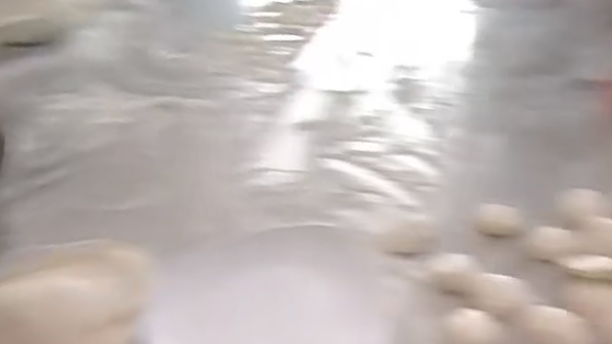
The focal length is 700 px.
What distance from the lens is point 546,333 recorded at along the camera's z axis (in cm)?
49.6

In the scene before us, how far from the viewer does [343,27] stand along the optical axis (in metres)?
0.92

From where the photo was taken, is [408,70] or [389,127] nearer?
[389,127]

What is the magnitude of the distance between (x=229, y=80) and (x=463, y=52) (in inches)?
11.83

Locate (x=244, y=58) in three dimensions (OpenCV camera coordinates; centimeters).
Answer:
(-7.5, -14.3, 89.2)

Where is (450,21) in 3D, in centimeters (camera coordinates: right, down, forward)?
(19.6, -20.4, 92.8)

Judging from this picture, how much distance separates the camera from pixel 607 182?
62.4 centimetres

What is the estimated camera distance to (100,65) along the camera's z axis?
0.90m

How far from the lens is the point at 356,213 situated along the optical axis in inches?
24.70

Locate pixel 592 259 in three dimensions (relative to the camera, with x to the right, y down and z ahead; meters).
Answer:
(0.230, 0.070, 0.536)

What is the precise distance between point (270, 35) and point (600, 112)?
439mm

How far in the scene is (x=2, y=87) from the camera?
0.87 metres

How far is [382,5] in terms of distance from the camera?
37.07 inches

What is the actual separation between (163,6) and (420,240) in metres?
0.65

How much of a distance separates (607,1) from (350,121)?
379mm

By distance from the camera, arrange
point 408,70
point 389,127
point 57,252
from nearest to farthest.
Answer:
point 57,252
point 389,127
point 408,70

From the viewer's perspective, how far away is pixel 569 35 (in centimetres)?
84.4

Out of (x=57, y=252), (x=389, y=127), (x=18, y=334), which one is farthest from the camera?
(x=389, y=127)

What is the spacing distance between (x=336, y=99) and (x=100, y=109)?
0.898ft

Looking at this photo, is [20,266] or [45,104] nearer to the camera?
[20,266]

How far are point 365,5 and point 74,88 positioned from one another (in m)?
0.38

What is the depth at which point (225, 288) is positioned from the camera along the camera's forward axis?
1.887ft
